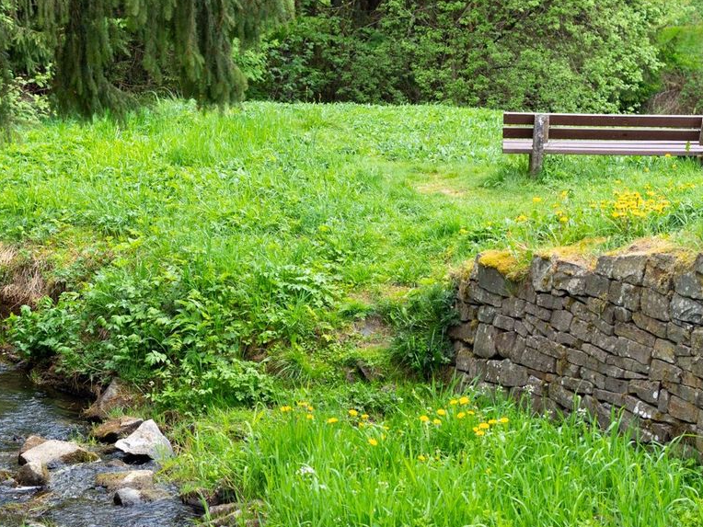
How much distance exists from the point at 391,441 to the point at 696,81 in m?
21.4

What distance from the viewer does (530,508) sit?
5896mm

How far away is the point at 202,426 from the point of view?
8287 millimetres

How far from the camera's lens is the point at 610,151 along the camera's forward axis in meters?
11.6

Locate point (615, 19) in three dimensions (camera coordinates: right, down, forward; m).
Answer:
(5.61, -5.20, 21.88)

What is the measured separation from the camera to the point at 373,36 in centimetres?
2472

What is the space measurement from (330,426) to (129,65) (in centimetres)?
328

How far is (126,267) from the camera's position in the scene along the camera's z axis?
10.5 metres

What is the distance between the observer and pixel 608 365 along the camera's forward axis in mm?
7161

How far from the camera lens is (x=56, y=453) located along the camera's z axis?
26.4ft

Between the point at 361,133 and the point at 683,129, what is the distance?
17.7 feet

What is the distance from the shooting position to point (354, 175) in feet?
42.0

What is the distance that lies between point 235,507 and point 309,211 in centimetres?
496

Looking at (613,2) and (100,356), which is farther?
(613,2)

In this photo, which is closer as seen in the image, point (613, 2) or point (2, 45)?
point (2, 45)

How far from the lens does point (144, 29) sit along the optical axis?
5.25 metres

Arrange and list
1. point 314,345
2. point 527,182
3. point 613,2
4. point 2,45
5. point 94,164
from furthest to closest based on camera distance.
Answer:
1. point 613,2
2. point 94,164
3. point 527,182
4. point 314,345
5. point 2,45

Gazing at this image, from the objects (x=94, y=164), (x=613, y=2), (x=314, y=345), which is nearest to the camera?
(x=314, y=345)

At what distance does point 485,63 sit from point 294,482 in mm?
17786

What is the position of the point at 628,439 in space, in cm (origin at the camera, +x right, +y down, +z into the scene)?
(172, 109, 640)

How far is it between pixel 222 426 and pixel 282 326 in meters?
1.31

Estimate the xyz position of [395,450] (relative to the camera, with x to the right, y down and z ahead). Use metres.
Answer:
(0.29, 1.23, 6.77)
